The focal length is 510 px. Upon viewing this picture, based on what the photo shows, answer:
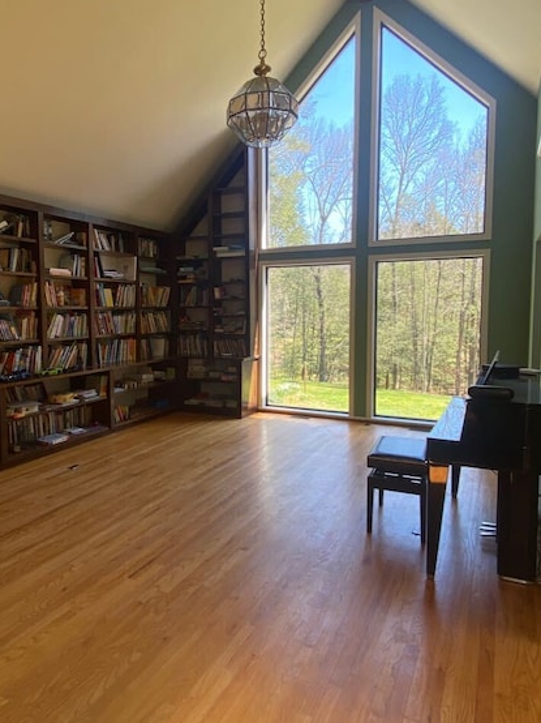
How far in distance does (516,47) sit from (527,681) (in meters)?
4.91

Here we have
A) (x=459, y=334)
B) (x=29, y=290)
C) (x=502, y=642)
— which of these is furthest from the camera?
(x=459, y=334)

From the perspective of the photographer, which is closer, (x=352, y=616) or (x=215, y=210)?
(x=352, y=616)

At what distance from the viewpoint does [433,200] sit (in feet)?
19.5

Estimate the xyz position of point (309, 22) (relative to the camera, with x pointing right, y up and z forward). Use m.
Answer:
(0.42, 3.82, 5.72)

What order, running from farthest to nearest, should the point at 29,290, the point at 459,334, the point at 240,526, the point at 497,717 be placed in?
1. the point at 459,334
2. the point at 29,290
3. the point at 240,526
4. the point at 497,717

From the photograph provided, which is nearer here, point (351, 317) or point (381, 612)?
point (381, 612)

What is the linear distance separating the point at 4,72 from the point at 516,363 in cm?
545

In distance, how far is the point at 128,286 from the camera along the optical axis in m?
6.07

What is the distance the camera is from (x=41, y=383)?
5.00 metres

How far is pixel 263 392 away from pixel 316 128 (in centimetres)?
342

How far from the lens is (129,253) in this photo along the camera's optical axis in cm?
610

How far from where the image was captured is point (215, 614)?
237 centimetres

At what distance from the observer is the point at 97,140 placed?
4.69m

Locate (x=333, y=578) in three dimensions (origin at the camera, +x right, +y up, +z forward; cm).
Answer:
(31, -112, 272)

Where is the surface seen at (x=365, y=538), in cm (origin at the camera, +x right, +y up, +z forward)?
(56, -106, 320)

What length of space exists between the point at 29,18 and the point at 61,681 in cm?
390

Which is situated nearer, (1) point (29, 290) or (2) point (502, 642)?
(2) point (502, 642)

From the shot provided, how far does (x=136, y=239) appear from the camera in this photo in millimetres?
6101

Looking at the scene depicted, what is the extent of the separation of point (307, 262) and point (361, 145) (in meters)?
1.50

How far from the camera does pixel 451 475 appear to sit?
4046mm

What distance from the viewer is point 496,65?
549 cm

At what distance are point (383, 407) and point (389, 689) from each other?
14.8ft
